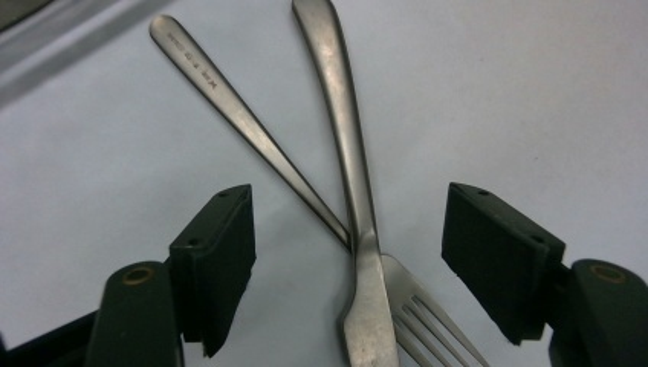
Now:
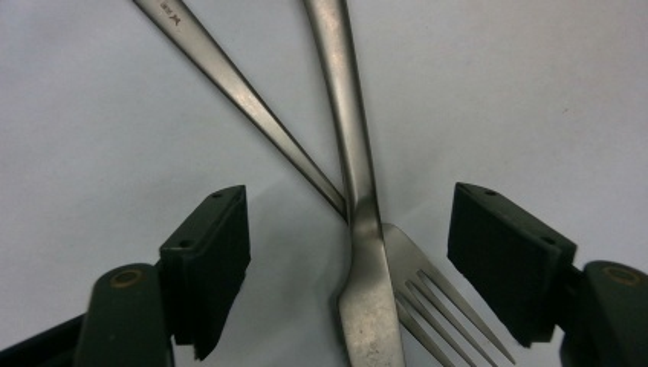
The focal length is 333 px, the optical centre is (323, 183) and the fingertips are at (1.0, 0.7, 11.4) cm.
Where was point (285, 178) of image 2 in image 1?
[288, 204]
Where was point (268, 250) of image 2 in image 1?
[278, 273]
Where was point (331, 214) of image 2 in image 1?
[335, 244]
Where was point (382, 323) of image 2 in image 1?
[382, 343]
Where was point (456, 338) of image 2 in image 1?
[446, 356]
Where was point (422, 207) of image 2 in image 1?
[415, 240]
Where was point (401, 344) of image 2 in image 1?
[398, 362]
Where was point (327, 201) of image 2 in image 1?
[332, 232]
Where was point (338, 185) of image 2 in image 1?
[343, 220]
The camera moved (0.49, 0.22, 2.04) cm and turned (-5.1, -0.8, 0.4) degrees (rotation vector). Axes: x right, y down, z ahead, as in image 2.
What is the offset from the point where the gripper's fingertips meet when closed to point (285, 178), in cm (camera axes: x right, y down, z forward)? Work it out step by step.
In image 1: (288, 204)
Lens distortion: small
Without the rotation = (288, 204) rotated by (5.1, 0.8, -0.4) degrees = (293, 175)
Disparity in x = 293 − 285 = 8 px, too small to triangulate
Depth by eye ≈ 12.0 cm
Right of the camera = (x − centre x) × depth / focal length = (285 − 323) × 12.0 / 333 = -1.4 cm
Down from the camera = (y − centre y) × depth / focal length = (178 − 183) × 12.0 / 333 = -0.2 cm
From the fingertips = (right, down, depth) − fingertips = (-1.4, -0.2, 12.0) − (1.0, 0.7, 11.4) = (-2.4, -0.9, 0.6) cm
Between the fingers? maybe
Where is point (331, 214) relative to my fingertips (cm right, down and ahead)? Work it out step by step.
In image 1: (335, 244)
Lens distortion: small
Without the rotation = (335, 244) rotated by (5.1, 0.8, -0.4) degrees = (340, 214)
Disparity in x = 340 − 331 = 9 px, too small to triangulate
Depth by eye ≈ 12.2 cm
Right of the camera = (x − centre x) × depth / focal length = (331 − 323) × 12.2 / 333 = 0.3 cm
Down from the camera = (y − centre y) × depth / focal length = (214 − 183) × 12.2 / 333 = 1.1 cm
From the fingertips = (right, down, depth) − fingertips = (0.3, 1.1, 12.2) − (1.0, 0.7, 11.4) = (-0.7, 0.4, 0.8) cm
Between the fingers? maybe
